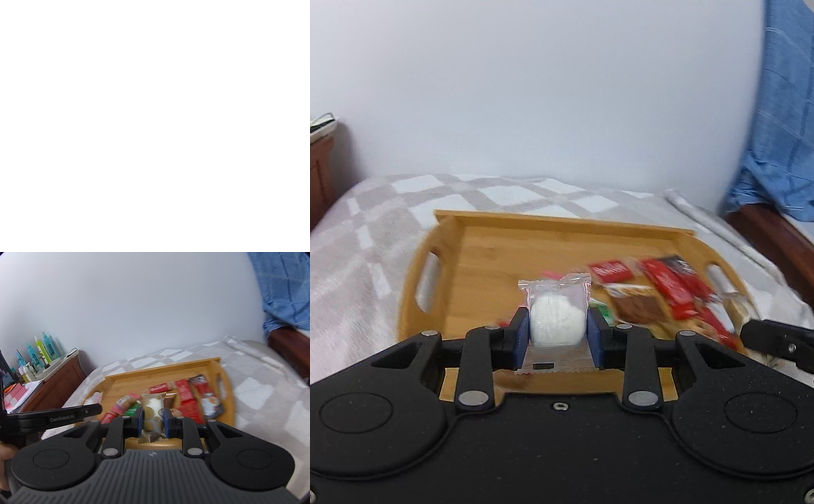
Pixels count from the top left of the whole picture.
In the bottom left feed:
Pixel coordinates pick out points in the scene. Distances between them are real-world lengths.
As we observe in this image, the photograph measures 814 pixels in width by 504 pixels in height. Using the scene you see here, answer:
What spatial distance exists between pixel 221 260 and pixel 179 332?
384mm

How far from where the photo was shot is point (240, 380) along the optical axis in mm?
308

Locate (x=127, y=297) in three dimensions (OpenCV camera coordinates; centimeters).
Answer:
(-11.5, -34.2, 55.8)

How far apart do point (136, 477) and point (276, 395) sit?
1.075 ft

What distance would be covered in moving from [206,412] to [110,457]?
0.215 metres

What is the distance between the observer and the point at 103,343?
0.706m

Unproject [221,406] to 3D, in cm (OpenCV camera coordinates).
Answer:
(11.9, 5.4, 22.7)

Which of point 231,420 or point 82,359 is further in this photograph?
point 82,359

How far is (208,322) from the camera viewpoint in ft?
1.843

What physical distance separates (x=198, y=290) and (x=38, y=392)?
2.526 ft

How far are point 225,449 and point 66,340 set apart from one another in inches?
35.76

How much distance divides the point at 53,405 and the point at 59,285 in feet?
2.032

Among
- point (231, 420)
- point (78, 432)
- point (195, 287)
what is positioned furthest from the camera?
point (195, 287)

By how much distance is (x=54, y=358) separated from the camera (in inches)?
27.90

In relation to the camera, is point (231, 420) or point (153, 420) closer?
point (153, 420)

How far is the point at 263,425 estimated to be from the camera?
191 millimetres

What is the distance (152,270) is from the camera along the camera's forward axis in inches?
18.71

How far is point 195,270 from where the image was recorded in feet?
1.460

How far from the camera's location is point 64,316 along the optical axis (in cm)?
64.8

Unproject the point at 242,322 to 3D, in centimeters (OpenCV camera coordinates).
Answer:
(39.5, -23.5, 51.9)

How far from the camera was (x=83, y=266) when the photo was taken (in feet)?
1.570

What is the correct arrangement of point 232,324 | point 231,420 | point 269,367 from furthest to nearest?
point 232,324
point 269,367
point 231,420

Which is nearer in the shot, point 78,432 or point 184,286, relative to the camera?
point 78,432
